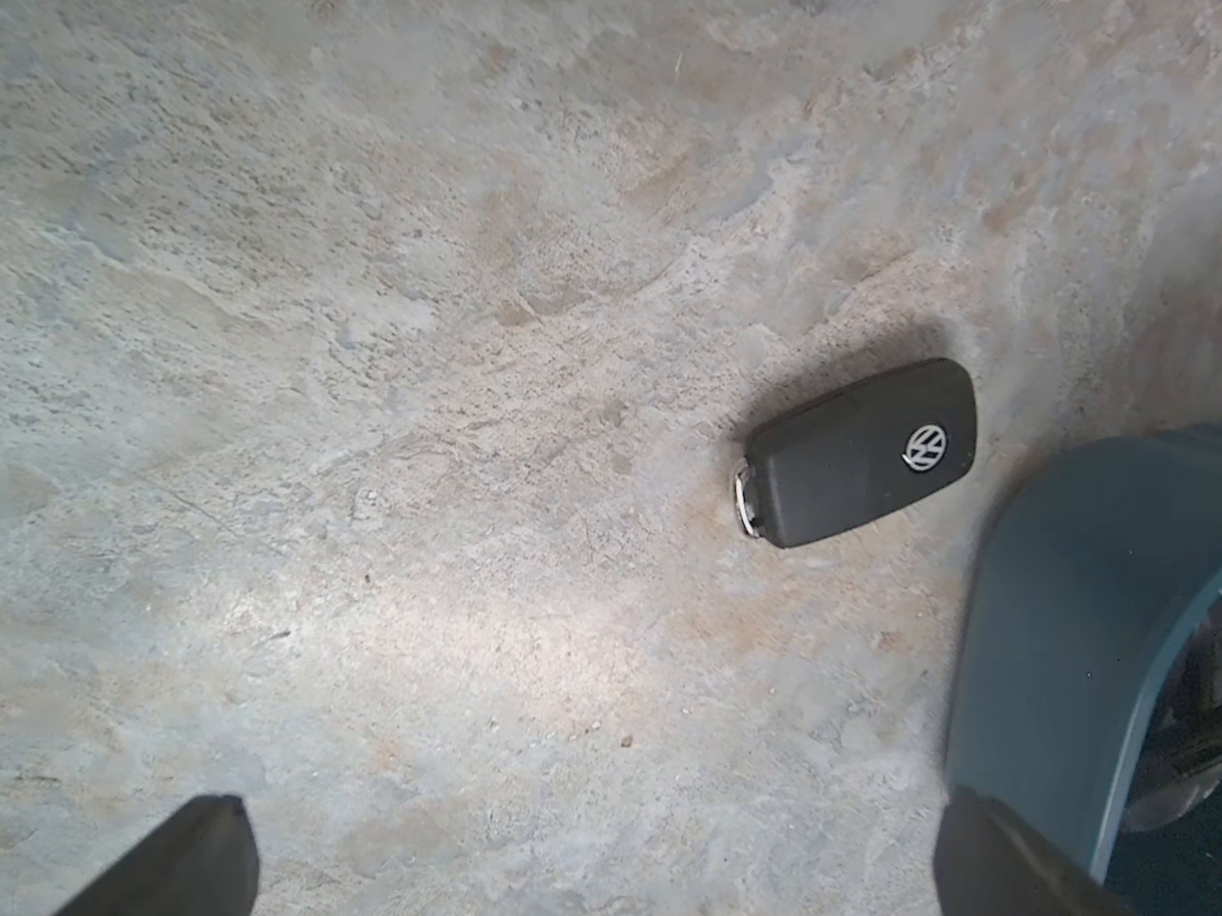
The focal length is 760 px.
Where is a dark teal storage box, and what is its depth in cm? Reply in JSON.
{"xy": [1071, 601], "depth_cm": 19.4}
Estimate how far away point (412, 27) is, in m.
0.149
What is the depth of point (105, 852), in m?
0.181
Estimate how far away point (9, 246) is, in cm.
14.1
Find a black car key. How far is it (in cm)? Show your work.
Position in the image: (862, 452)
Endpoints: (735, 507), (976, 403)
Size in the image = sqrt((976 - 735)^2 + (507 - 403)^2) = 262 px
True size ≈ 6.7 cm
Distance from the camera = focal length * true size / size in the image = 760 * 6.7 / 262 = 19.4 cm
